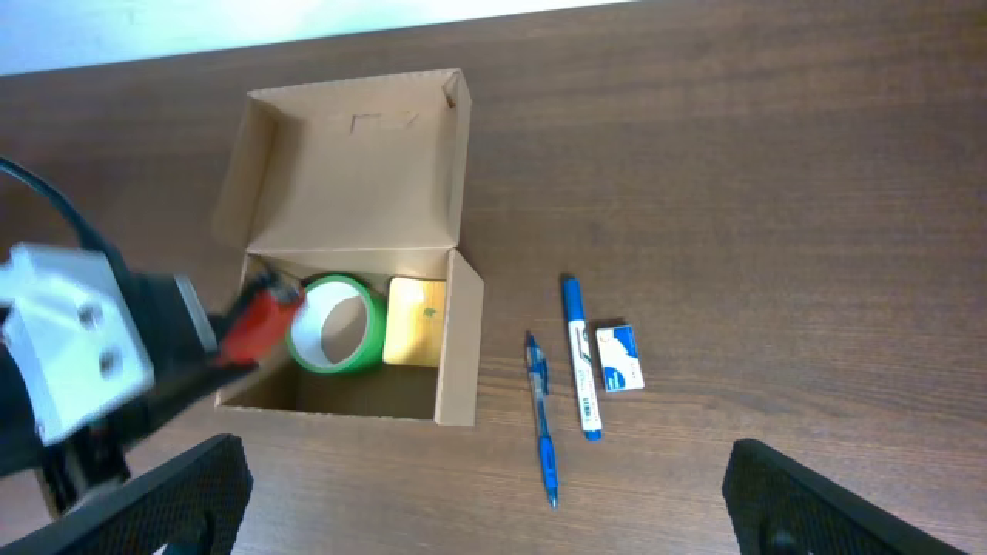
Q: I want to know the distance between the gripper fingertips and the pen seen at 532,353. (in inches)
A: 14.1 inches.
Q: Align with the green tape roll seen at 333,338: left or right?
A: Left.
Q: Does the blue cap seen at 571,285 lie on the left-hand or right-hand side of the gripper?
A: Right.
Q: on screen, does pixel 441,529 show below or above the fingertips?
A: Below.
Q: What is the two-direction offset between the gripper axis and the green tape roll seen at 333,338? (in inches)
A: 6.2 inches left; 7.6 inches down.
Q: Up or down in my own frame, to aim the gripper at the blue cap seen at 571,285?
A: Down.
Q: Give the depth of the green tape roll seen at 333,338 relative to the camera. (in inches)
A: 19.7 inches.
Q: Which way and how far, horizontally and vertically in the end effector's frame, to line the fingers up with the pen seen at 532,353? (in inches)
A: 1.5 inches right; 7.0 inches down.
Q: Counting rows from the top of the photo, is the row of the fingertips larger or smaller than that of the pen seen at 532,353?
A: Larger.
